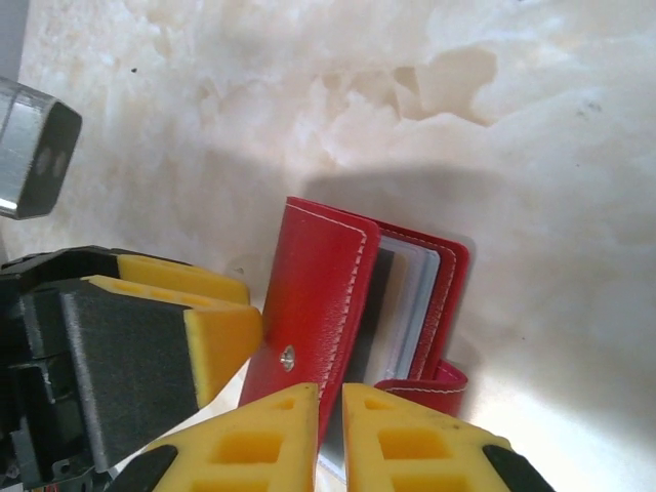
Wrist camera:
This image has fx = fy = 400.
**Question:** up or down, tool frame, gripper line to the card holder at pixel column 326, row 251, how far
[m]
**Answer:** Up 0.016 metres

**Question:** Please estimate how far the card holder lies ahead of the gripper tips along its pointing axis. [m]
**Answer:** Approx. 0.048 metres

**Question:** Quick one: lateral offset from the jaws to the card holder in m?
**Answer:** Left 0.001 metres

